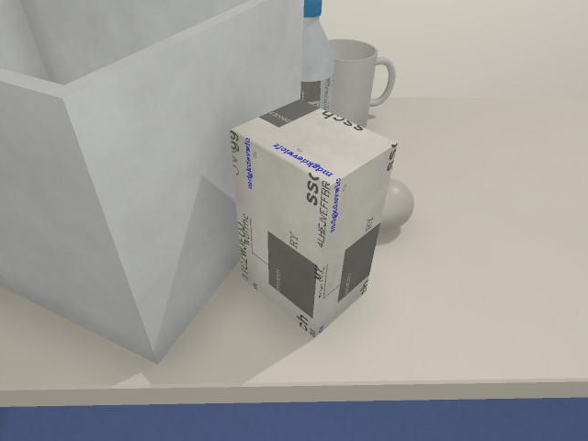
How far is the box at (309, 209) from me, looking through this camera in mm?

270

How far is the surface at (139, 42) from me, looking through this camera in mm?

466

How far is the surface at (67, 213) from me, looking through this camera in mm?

244

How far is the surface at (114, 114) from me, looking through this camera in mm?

212

